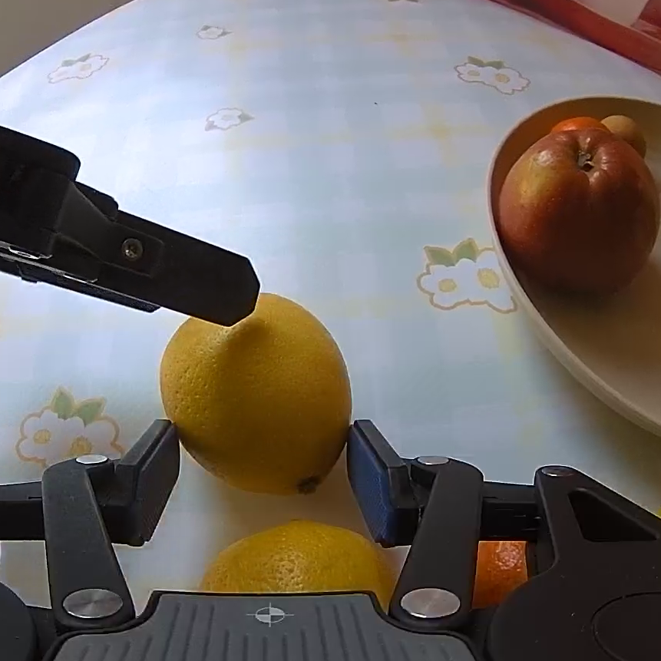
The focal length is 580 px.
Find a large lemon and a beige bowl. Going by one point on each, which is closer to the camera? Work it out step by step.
Large lemon: pixel (252, 393), depth: about 13.1 cm
Beige bowl: pixel (654, 351), depth: about 18.4 cm
Comparison: 13.1 < 18.4
Closer: large lemon
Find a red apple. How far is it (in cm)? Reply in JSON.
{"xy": [577, 209], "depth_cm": 17.2}
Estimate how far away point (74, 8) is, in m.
0.895
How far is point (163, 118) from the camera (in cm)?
31.6
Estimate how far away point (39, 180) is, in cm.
9.4
